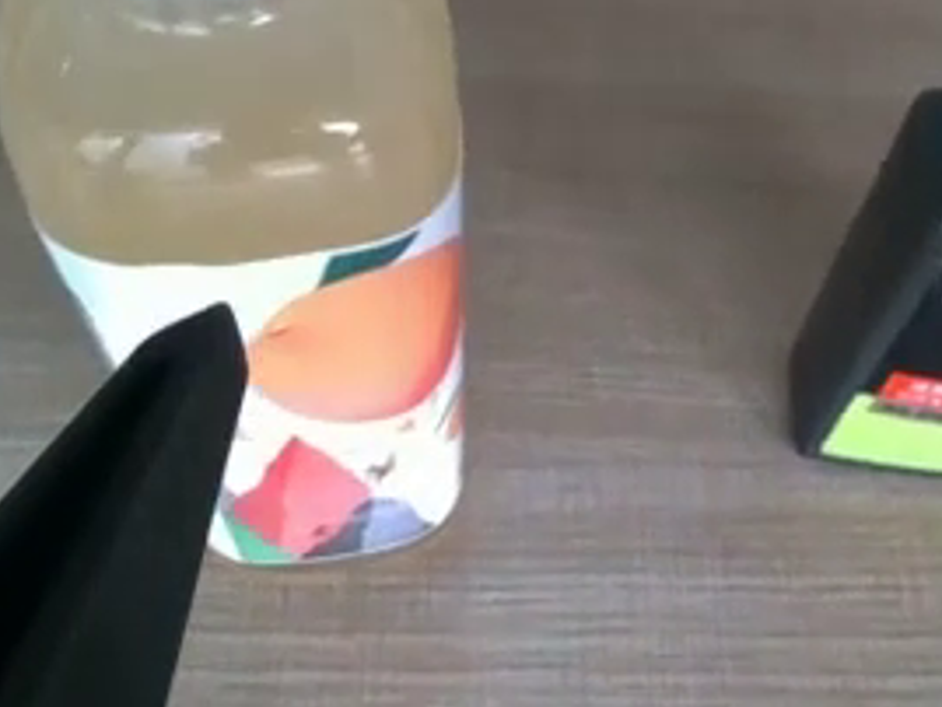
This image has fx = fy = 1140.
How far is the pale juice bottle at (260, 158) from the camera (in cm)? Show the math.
Real size ≈ 6.3 cm
Opposite edges: (14, 173), (462, 147)
Size in pixels = √((462 - 14)² + (173 - 147)²) = 449 px
Depth = focal length · real size / size in pixels = 1140 · 6.3 / 449 = 16.0 cm
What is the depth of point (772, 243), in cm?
32.8
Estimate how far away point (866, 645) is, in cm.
27.6
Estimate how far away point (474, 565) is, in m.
0.27
